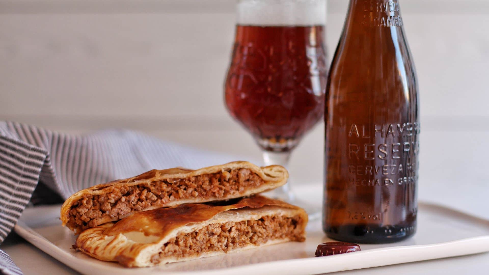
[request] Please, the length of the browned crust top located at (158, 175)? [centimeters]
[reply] 15.7 cm
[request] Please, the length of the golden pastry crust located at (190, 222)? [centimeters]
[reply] 15.8 cm
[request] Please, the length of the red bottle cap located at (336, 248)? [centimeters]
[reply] 2.9 cm
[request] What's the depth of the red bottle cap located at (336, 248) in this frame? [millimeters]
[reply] 536 mm
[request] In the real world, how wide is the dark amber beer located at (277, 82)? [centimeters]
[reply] 8.6 cm
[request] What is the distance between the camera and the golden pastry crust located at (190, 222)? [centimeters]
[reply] 53.0 cm
